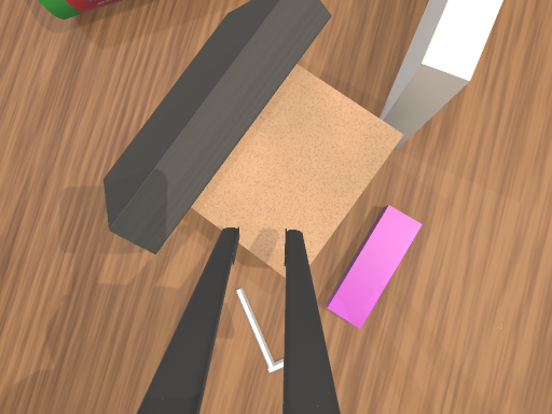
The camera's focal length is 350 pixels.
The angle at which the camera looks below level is 83°.
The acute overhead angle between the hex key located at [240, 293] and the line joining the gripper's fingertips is 64°.
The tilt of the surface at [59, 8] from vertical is 5°.
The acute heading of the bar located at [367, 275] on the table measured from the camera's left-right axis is 58°.
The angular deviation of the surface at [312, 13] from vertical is 52°.
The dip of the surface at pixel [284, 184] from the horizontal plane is 0°.
